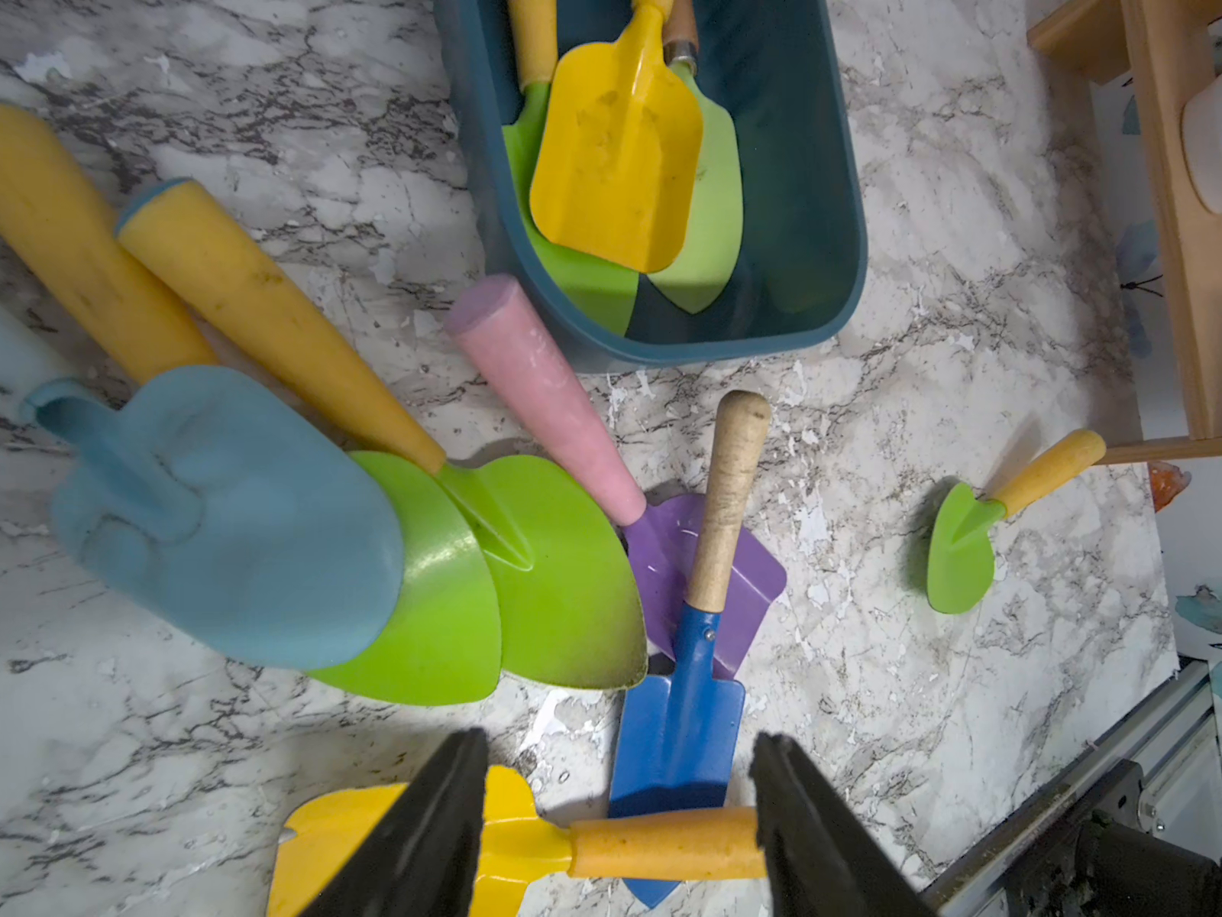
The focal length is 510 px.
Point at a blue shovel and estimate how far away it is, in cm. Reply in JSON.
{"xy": [216, 510], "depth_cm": 14.0}
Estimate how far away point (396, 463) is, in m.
0.164
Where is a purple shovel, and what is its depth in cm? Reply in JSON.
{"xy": [496, 326], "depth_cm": 14.7}
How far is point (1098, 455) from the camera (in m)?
0.365
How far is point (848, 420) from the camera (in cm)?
31.1
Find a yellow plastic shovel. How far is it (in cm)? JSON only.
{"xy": [623, 122], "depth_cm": 21.5}
